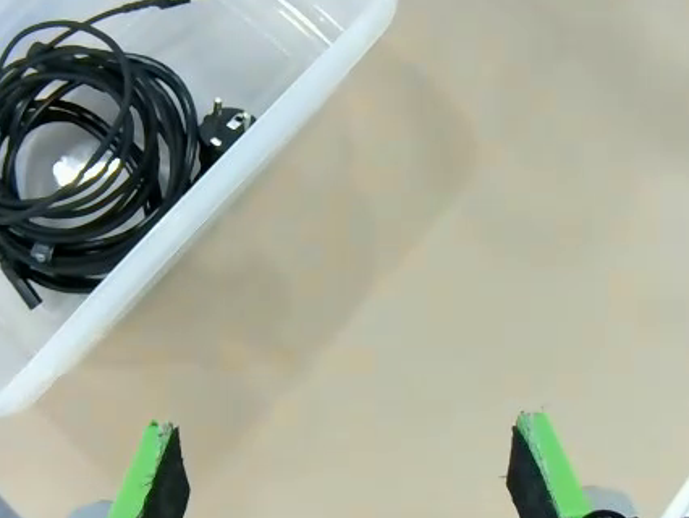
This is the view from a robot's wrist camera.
140 mm — is the point at (269, 449) closer than that to the camera?
=> No.
600 mm — is the point at (224, 18) closer than that to the camera?
=> Yes.
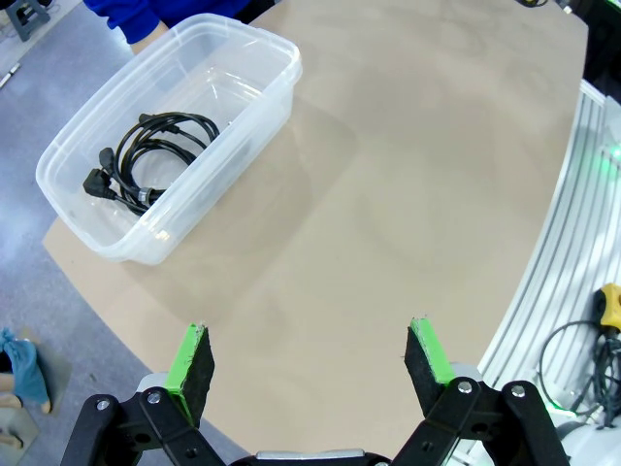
520 mm — is the point at (336, 331) closer than that to the camera?
=> Yes.
1000 mm — is the point at (351, 190) closer than that to the camera?
=> Yes.
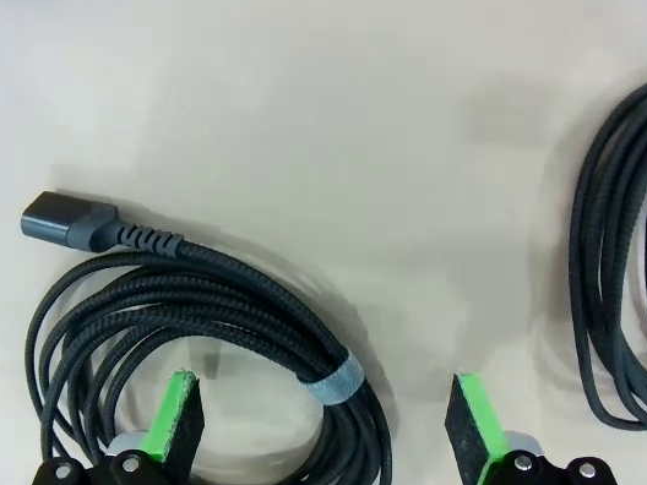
70 mm — is the coil at (634, 276) closer than that to the camera?
=> No.
80 mm — is the point at (446, 370) closer than that to the camera?
=> No.
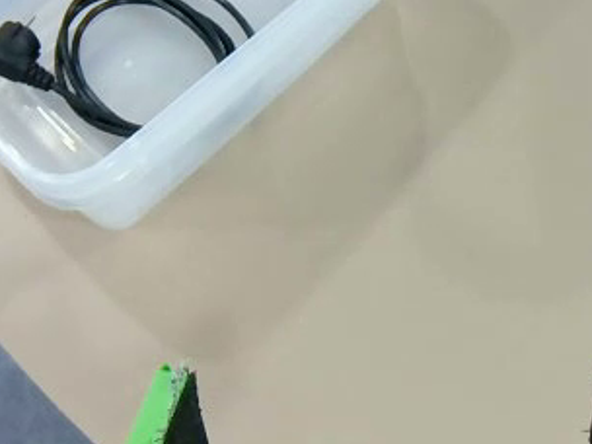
300 mm — is the point at (462, 115) closer than that to the camera?
=> No.
300 mm — is the point at (298, 320) closer than that to the camera?
=> No.
